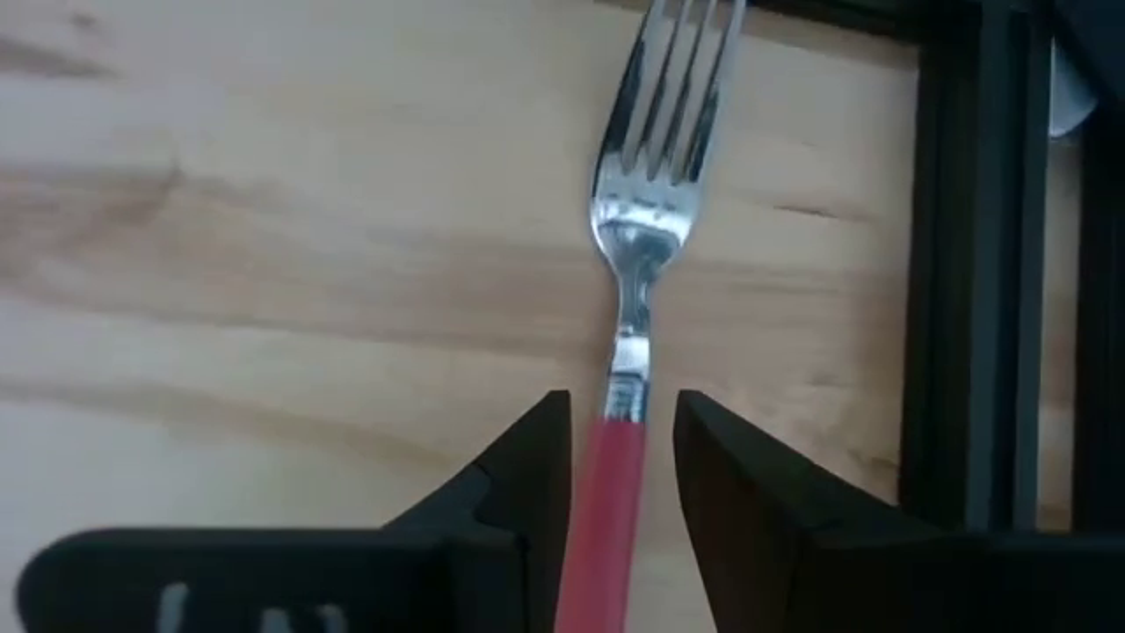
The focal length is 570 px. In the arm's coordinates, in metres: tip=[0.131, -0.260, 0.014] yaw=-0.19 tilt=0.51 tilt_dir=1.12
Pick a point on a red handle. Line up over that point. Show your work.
Red handle: pixel (609, 510)
Where the gripper would land: (601, 414)
Offset right in the image: about 0.002 m
Offset up in the image: about -0.020 m
Image right, in the arm's axes = (cos(yaw), sin(yaw)) = (cos(-0.19), sin(-0.19)) = (0.982, -0.189)
Image up, in the arm's axes = (-sin(yaw), cos(yaw)) = (0.189, 0.982)
Move = offset right * image right + offset up * image up = 0.002 * (0.982, -0.189) + (-0.020) * (0.189, 0.982) = (-0.002, -0.020) m
Goal = tip + move = (0.131, -0.260) + (-0.002, -0.020) = (0.129, -0.280) m
Length of the move = sqrt((-0.002)^2 + (-0.020)^2) = 0.02010 m
Already lined up (within 0.02 m)? 0.02010 >= 0.02, so no
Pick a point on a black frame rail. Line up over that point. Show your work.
Black frame rail: pixel (958, 264)
Where the gripper would land: (601, 414)
Offset right in the image: about 0.087 m
Offset up in the image: about 0.036 m
Image right, in the arm's axes = (cos(yaw), sin(yaw)) = (cos(-0.19), sin(-0.19)) = (0.982, -0.189)
Image up, in the arm's axes = (-sin(yaw), cos(yaw)) = (0.189, 0.982)
Move = offset right * image right + offset up * image up = 0.087 * (0.982, -0.189) + 0.036 * (0.189, 0.982) = (0.092, 0.019) m
Goal = tip + move = (0.131, -0.260) + (0.092, 0.019) = (0.223, -0.241) m
Length of the move = sqrt(0.092^2 + 0.019^2) = 0.094 m
Already lined up (within 0.02 m)? 0.094 >= 0.02, so no
